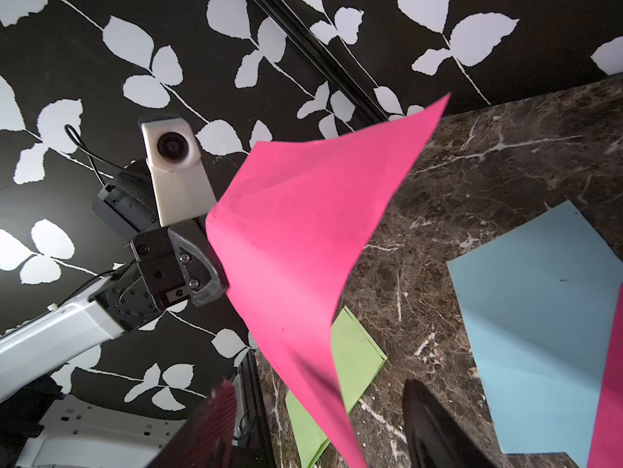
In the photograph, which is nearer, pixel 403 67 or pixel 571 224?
pixel 571 224

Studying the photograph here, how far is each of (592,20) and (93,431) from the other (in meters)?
0.795

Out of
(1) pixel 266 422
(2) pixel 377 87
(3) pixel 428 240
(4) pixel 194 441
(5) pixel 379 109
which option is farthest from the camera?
(5) pixel 379 109

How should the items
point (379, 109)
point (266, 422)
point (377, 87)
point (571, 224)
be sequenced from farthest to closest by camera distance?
point (379, 109) > point (377, 87) > point (266, 422) > point (571, 224)

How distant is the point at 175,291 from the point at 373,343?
1.022 feet

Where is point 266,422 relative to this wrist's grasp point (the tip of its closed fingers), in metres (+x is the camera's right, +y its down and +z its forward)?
(-0.094, 0.307, 0.434)

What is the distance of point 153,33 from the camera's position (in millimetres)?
563

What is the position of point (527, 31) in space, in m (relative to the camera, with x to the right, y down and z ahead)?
(0.296, -0.258, 0.359)

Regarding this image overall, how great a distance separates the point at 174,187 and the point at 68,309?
0.683ft

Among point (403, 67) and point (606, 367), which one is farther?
point (403, 67)

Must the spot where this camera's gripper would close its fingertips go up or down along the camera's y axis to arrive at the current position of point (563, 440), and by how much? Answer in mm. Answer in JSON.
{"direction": "down", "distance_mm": 104}

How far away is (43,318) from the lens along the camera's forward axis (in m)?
0.291

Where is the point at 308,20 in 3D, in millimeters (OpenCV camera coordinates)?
(-7, -447, 602)

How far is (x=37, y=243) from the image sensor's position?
1.848 feet

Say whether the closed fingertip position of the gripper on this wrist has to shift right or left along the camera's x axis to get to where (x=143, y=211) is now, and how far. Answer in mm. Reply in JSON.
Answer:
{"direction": "left", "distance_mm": 165}

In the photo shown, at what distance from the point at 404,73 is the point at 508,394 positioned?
1.828ft

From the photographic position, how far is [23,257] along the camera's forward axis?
56.0cm

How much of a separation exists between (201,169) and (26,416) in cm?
40.0

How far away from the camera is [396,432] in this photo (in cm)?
31.5

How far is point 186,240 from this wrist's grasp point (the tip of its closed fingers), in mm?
147

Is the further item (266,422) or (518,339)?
(266,422)

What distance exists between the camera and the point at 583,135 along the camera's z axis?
31.3 cm

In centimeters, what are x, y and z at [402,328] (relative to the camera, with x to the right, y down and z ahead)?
(13.5, 13.0, 38.2)

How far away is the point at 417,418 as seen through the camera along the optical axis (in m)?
0.069

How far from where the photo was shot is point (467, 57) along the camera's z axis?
1.462 ft

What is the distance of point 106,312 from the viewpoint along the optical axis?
0.922 ft

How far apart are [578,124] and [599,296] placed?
0.215 m
